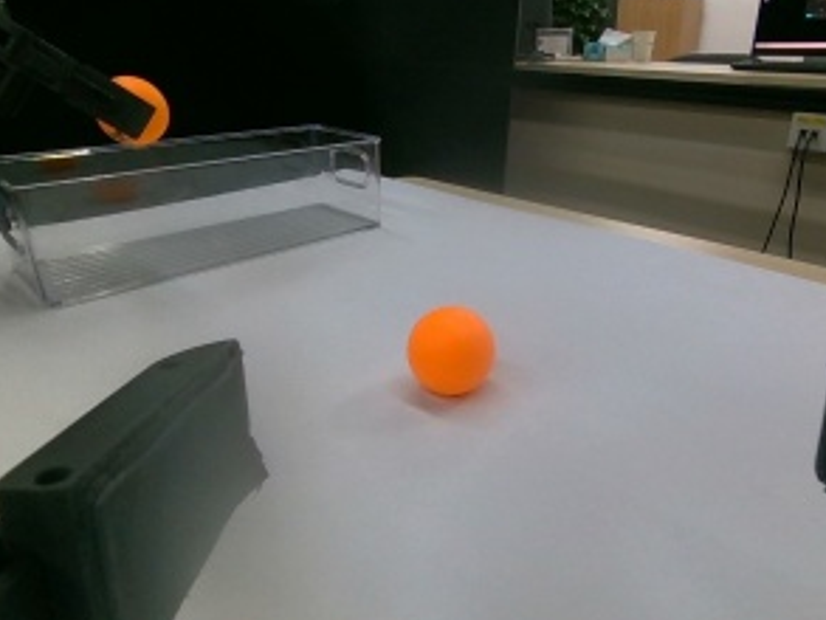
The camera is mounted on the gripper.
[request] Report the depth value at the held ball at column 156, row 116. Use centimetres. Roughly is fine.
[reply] 37 cm.
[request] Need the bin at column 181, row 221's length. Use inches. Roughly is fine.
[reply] 10 in.
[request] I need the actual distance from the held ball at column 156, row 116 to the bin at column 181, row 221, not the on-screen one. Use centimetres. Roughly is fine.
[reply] 7 cm.
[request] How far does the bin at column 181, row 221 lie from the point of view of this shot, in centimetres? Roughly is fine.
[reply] 40 cm.
